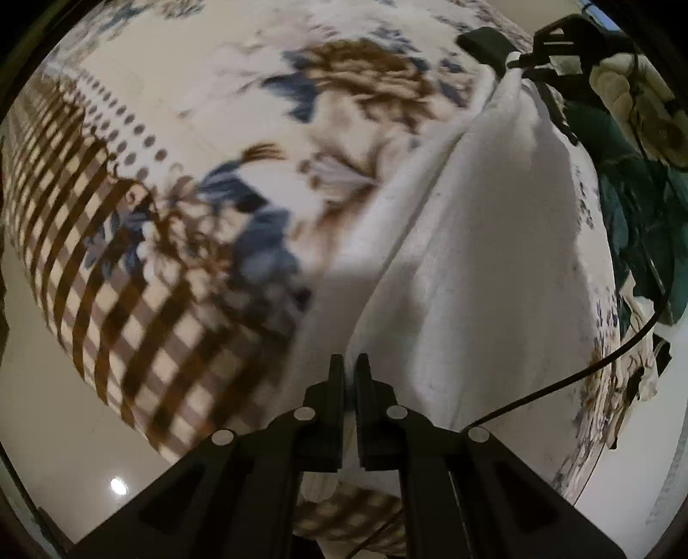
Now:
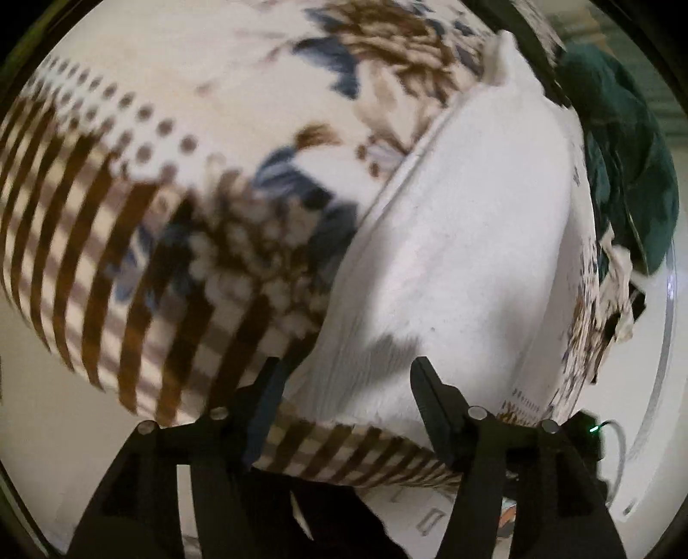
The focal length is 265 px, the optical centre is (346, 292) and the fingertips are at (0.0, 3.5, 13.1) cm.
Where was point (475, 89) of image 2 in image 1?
[457, 119]
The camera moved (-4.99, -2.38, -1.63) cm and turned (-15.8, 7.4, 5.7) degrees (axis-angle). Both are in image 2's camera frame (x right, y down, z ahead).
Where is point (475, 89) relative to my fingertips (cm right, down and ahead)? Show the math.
Match in image 1: (457, 119)
Lens distortion: too large to triangulate
Depth by eye ≈ 14.0 cm
Right of the camera ≈ 10.0 cm
Down from the camera ≈ -15.7 cm
Offset = (right, down, depth) - fingertips = (10.0, -15.7, 14.0) - (0.0, 3.5, 13.1) = (10.0, -19.2, 0.9) cm
If I closed now, would that point be between the fingertips? no
